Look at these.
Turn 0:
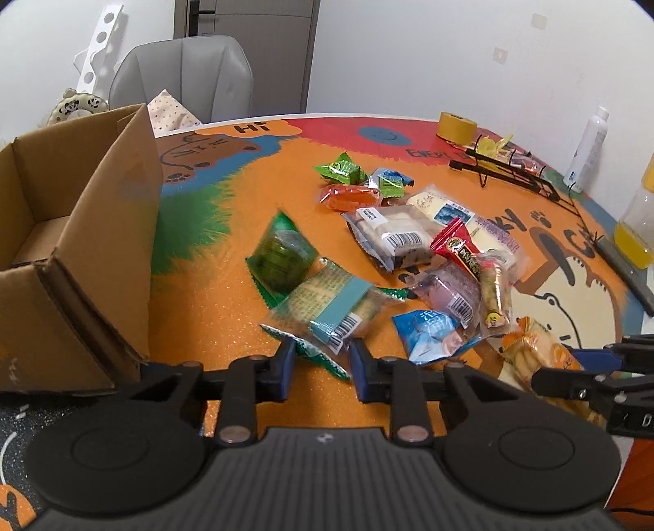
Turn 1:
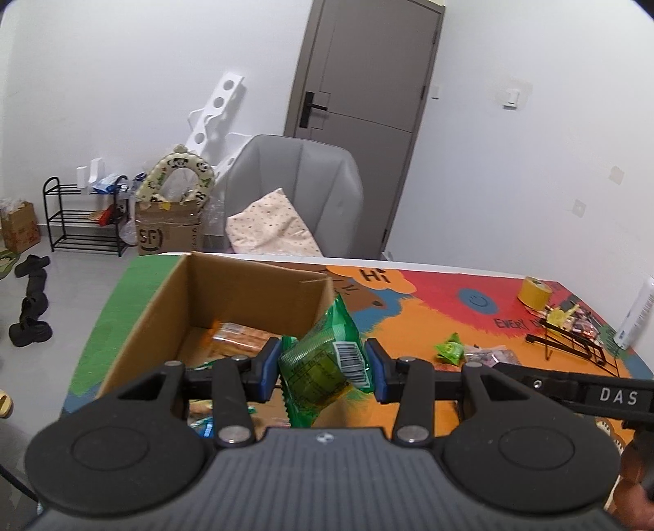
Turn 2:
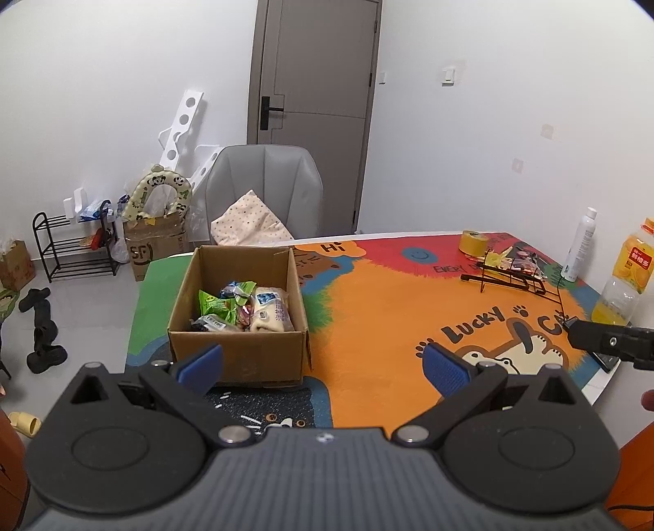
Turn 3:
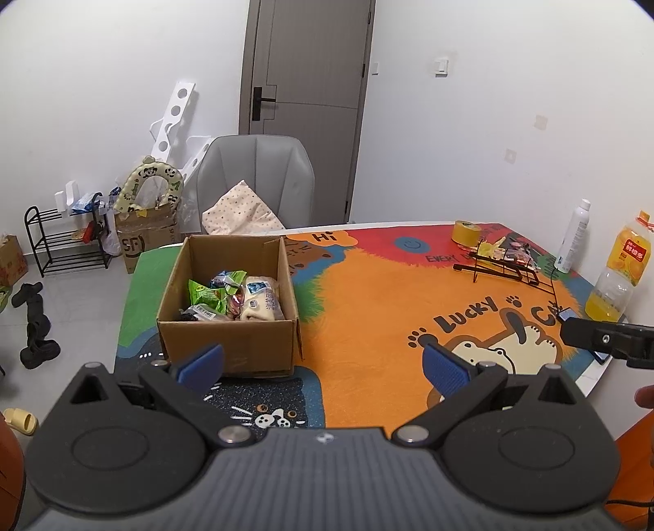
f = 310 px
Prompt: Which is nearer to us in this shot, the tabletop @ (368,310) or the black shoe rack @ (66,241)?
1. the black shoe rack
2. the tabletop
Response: 2

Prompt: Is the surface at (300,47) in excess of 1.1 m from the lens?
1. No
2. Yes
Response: 2

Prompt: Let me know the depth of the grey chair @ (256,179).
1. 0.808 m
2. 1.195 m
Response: 2

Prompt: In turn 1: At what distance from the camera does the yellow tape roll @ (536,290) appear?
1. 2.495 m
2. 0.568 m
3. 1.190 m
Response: 2

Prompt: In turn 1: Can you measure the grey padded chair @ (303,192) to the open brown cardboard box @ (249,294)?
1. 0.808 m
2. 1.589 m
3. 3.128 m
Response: 1

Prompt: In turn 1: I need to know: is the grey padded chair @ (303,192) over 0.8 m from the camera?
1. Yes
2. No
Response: 1

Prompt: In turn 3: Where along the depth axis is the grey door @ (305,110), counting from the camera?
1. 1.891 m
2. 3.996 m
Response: 1

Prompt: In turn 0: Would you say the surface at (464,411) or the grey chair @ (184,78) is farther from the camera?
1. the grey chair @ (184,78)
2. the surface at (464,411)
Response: 1

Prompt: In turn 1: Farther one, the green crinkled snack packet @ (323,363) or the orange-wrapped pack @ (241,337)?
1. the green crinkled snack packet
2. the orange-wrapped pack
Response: 2

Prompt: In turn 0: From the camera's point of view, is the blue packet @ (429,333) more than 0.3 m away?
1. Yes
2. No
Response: 2

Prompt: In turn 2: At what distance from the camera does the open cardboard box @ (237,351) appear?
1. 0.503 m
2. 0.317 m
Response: 2

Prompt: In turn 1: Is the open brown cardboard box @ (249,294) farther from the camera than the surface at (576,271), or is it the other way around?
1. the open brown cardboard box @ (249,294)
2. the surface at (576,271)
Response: 2

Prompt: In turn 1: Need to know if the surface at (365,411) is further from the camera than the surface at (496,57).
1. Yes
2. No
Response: 2

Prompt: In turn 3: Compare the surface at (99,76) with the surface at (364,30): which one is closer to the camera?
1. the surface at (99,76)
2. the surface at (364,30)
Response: 1

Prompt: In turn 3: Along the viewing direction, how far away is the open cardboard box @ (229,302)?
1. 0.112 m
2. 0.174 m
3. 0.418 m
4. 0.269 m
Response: 3

